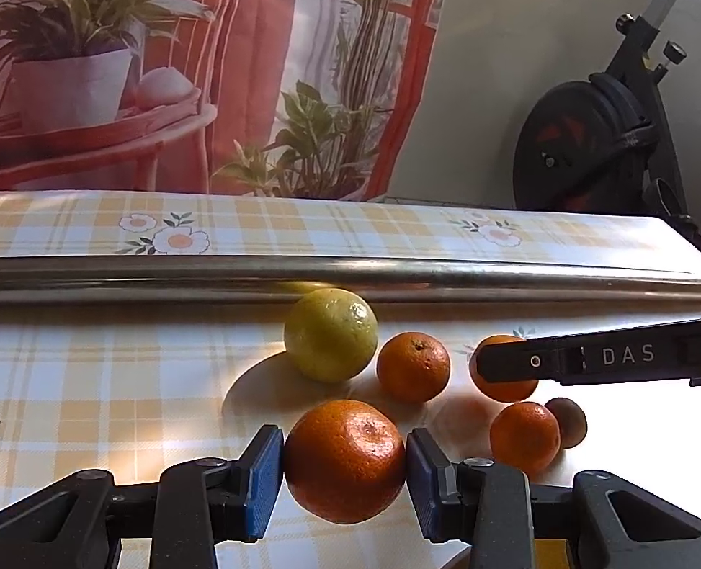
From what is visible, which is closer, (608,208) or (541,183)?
(608,208)

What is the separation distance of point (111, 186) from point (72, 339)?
39.3 cm

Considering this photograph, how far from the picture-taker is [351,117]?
90.7 cm

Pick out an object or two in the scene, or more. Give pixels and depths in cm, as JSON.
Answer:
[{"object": "small brown fruit", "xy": [570, 422], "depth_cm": 25.9}, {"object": "long metal pipe", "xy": [208, 279], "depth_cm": 28.7}, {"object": "exercise bike", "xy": [604, 148], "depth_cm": 114.5}, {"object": "yellow-green citrus", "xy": [331, 333], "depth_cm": 25.6}]

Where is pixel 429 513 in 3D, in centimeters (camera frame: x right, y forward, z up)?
(1.6, 10.3, -4.7)

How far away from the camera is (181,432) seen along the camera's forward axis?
0.747 ft

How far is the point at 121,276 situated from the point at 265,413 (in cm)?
10.7

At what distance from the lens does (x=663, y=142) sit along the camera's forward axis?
1.020m

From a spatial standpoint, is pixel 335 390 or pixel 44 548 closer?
pixel 44 548

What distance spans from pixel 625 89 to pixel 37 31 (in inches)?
46.63

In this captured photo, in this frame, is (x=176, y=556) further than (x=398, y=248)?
No

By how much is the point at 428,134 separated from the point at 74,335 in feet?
4.349

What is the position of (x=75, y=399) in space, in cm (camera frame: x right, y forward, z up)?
(-12.9, 22.6, -5.3)

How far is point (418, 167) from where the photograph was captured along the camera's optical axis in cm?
150.8

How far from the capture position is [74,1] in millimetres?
436

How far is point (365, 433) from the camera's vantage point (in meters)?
0.134

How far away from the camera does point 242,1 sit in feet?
1.997

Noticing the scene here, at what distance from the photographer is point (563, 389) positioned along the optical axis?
0.310 metres
